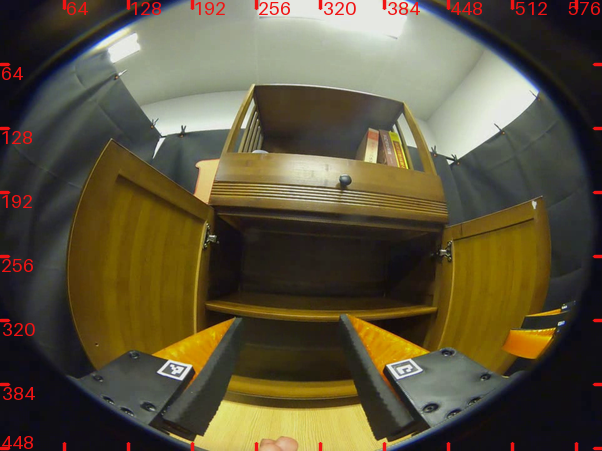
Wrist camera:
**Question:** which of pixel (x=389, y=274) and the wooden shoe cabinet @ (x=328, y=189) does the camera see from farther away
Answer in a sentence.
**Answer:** Of pixel (x=389, y=274) and the wooden shoe cabinet @ (x=328, y=189), the one with the larger depth is pixel (x=389, y=274).

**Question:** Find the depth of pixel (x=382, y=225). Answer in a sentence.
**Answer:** The depth of pixel (x=382, y=225) is 38.7 cm.

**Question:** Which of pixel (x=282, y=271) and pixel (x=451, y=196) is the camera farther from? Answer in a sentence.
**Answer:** Depth comparison of pixel (x=282, y=271) and pixel (x=451, y=196): the farther is pixel (x=451, y=196).

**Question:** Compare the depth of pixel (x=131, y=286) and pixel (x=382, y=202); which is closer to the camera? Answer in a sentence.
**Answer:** Weighing pixel (x=131, y=286) against pixel (x=382, y=202) for camera distance, the nearer is pixel (x=131, y=286).

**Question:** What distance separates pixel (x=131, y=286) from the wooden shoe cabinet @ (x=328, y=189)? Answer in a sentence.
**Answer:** In the real scene, pixel (x=131, y=286) and the wooden shoe cabinet @ (x=328, y=189) are separated by 38.5 cm, point to point.

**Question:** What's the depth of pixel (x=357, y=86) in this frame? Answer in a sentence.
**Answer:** From where the picture was taken, pixel (x=357, y=86) is about 152.6 cm away.

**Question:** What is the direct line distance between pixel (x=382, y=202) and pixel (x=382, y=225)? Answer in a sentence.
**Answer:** The distance separating pixel (x=382, y=202) and pixel (x=382, y=225) is roughly 5.3 cm.

